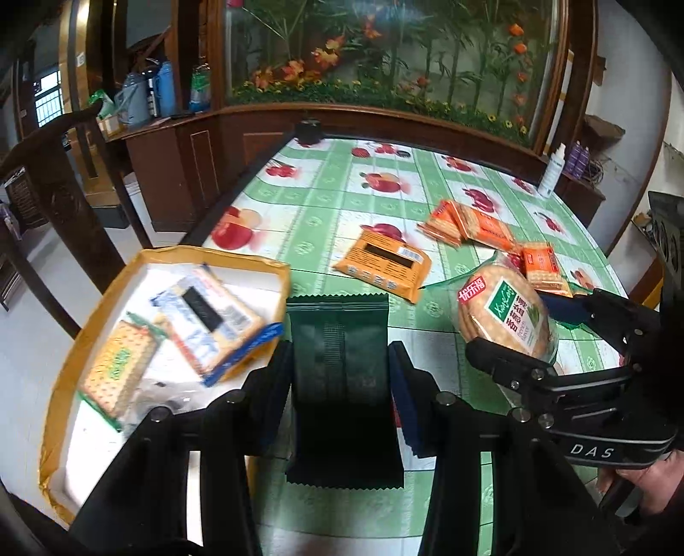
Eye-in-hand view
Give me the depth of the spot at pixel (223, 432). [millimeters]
60 mm

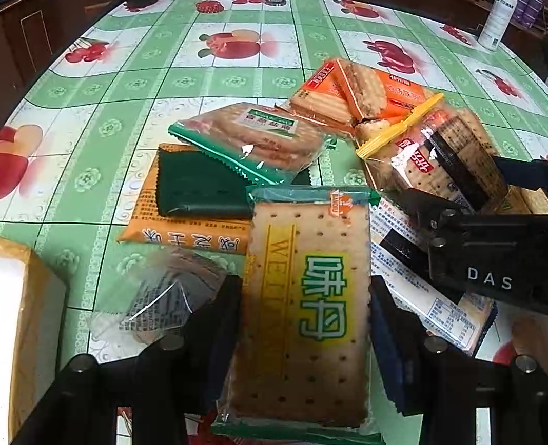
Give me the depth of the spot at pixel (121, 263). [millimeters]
172 mm

